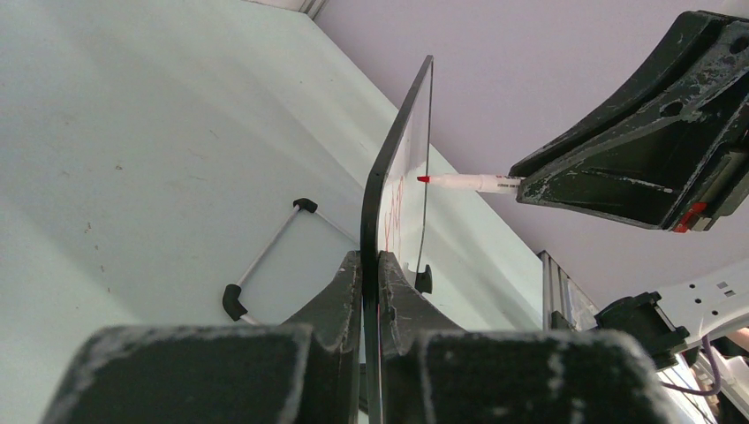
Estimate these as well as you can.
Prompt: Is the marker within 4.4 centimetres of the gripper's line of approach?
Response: No.

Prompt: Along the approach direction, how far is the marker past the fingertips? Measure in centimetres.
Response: 6.8 centimetres.

